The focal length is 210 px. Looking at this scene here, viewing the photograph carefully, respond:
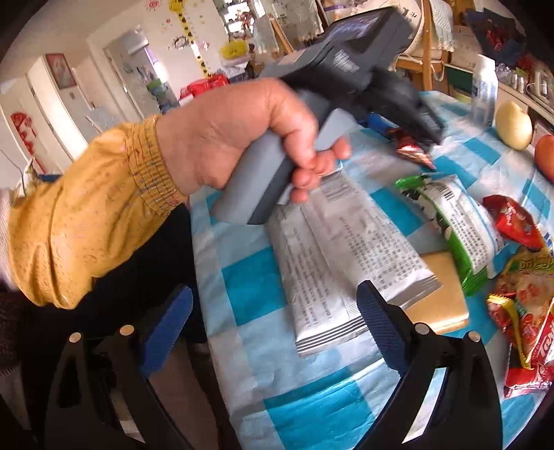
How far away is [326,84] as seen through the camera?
93 mm

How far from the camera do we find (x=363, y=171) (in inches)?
8.22

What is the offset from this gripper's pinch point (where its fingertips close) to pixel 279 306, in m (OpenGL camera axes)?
(0.003, -0.021, -0.015)

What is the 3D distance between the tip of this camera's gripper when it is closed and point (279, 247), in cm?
4.6

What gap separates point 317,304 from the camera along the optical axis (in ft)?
0.429

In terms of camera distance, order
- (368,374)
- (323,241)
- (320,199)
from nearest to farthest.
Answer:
(368,374)
(323,241)
(320,199)

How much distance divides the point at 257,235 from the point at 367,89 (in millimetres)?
149

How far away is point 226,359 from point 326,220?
0.438 feet

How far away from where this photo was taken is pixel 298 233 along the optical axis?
172 mm

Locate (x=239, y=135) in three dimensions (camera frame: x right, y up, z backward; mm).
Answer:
(-20, 52, -112)

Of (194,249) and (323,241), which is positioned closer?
(323,241)

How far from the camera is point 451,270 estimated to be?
0.357 ft

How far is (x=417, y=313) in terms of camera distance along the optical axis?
0.331 ft

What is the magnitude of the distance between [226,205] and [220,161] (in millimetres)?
28

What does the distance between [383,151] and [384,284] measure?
0.176 m

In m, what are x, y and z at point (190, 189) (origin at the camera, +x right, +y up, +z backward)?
(-0.059, 0.026, -0.140)

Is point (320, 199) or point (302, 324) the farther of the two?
point (320, 199)

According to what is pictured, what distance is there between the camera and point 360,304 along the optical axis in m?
0.105

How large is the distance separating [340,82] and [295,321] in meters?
0.145

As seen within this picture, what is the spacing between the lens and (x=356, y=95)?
0.095m

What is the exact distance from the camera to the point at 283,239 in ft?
0.570

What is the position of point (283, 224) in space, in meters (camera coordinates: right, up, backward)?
(0.009, 0.002, -0.183)

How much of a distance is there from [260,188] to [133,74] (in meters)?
4.095

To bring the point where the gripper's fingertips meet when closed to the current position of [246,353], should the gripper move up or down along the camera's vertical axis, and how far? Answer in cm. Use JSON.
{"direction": "down", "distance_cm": 5.2}

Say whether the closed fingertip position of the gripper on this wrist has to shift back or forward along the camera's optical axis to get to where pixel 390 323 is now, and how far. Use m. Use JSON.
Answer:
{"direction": "back", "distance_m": 0.057}

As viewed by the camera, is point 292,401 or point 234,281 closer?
point 292,401

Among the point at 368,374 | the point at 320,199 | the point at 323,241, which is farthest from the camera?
the point at 320,199
